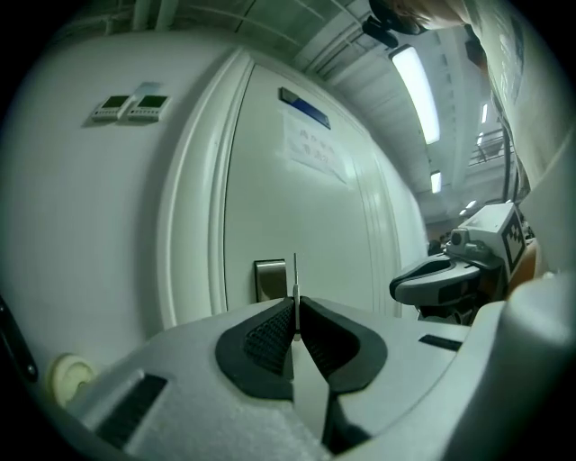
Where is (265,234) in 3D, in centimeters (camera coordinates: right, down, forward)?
(-5.6, 0.9, 28.9)

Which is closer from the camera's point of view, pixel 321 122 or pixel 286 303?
pixel 286 303

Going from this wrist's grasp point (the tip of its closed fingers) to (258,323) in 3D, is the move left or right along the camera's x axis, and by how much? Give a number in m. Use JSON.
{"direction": "left", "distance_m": 0.026}

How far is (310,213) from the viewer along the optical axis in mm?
379

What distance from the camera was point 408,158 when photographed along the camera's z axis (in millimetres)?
1621

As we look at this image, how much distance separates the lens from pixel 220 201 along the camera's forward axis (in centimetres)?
24.1

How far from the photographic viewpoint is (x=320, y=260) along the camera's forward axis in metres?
0.369

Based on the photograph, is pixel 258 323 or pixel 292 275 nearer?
pixel 258 323

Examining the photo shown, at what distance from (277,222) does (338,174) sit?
365mm

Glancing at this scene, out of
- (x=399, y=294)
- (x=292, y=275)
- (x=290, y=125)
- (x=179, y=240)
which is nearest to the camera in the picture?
(x=399, y=294)

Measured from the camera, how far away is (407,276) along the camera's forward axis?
5.20 inches

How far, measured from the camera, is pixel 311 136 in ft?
1.510

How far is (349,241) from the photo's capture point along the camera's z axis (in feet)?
1.527

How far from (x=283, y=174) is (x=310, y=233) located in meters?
0.175

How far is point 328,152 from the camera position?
1.654 feet

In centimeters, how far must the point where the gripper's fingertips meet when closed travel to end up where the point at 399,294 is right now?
11.7

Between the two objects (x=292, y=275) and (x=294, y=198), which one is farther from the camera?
(x=294, y=198)

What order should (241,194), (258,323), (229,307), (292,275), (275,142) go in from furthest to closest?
1. (275,142)
2. (292,275)
3. (241,194)
4. (229,307)
5. (258,323)

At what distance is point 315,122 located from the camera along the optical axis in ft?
1.646

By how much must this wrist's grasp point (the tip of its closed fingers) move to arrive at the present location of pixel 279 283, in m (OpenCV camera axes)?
(-0.033, 0.059, 0.167)

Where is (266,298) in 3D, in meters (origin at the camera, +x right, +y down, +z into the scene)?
(-0.049, 0.137, 0.254)

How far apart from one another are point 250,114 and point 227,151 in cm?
17.4

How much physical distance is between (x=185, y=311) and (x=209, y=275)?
71 millimetres

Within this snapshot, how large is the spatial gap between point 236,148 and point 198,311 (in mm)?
345

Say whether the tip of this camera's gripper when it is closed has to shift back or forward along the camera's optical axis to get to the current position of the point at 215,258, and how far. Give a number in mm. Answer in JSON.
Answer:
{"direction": "forward", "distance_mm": 110}

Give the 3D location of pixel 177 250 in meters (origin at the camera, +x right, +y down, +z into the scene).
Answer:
(-0.174, 0.031, 0.172)

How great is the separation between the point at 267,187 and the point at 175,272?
25.3cm
